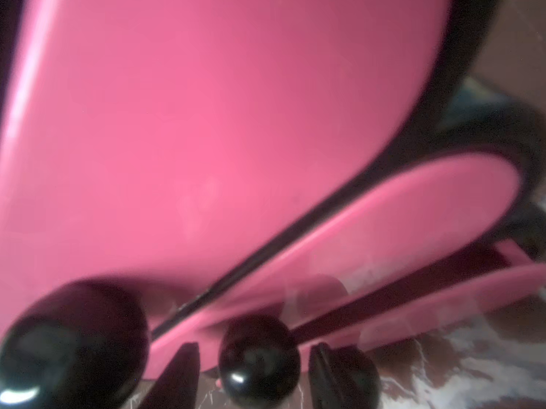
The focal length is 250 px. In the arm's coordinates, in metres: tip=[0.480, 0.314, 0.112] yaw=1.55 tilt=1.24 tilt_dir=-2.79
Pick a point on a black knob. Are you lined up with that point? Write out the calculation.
Black knob: at (258, 365)
Going straight down, the gripper lands at: (253, 354)
Gap right in the picture ≈ 0.008 m
Gap up in the picture ≈ -0.004 m
Picture right, in the arm's axes = (cos(yaw), sin(yaw)) = (cos(1.55), sin(1.55)) = (0.021, 1.000)
Picture up, in the arm's axes = (-sin(yaw), cos(yaw)) = (-1.000, 0.021)
Move = gap right × picture right + gap up × picture up = 0.008 × (0.021, 1.000) + (-0.004) × (-1.000, 0.021) = (0.004, 0.008) m
Target = tip + move = (0.480, 0.314) + (0.004, 0.008) = (0.484, 0.322) m
Length of the move = √(0.004² + 0.008²) = 0.009 m
Lined up (within 0.02 m)? 0.009 < 0.02, so yes
